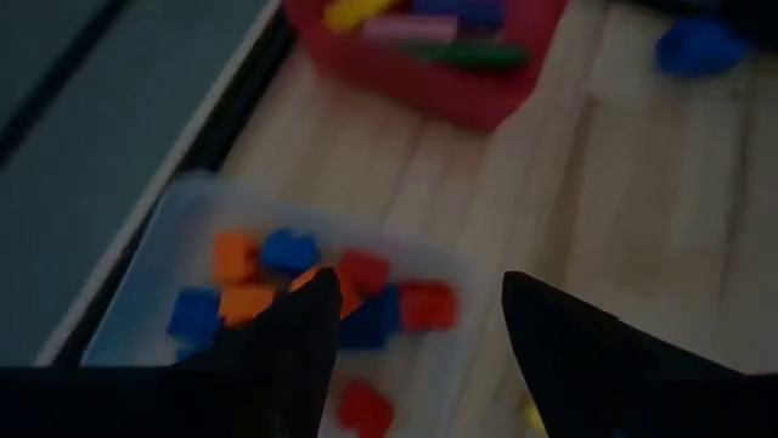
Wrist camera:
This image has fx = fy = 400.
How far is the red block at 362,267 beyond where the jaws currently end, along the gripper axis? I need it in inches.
Close to 5.0 inches.

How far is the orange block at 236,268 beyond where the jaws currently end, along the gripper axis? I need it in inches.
Close to 4.8 inches.

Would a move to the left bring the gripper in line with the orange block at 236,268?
Yes.

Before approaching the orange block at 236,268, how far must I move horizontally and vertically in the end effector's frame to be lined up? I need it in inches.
It's 4.2 inches to the left and 2.1 inches down in the gripper's frame.

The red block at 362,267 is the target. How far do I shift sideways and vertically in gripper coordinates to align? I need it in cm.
The alignment correction needed for the red block at 362,267 in the end effector's frame is 2.9 centimetres to the left and 5.5 centimetres down.

